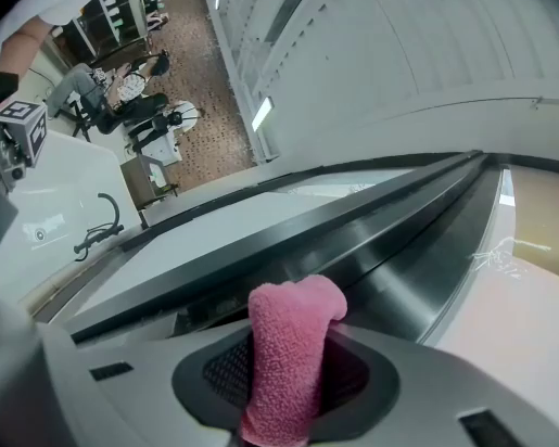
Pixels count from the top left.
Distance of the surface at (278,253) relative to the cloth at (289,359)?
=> 0.09m
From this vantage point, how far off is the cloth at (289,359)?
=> 0.07m
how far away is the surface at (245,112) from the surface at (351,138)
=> 2.45m
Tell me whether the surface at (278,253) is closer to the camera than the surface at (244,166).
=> yes
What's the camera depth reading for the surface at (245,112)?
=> 2.86m
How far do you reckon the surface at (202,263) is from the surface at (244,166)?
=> 3.34m
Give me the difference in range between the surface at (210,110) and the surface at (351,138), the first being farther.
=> 1.45m
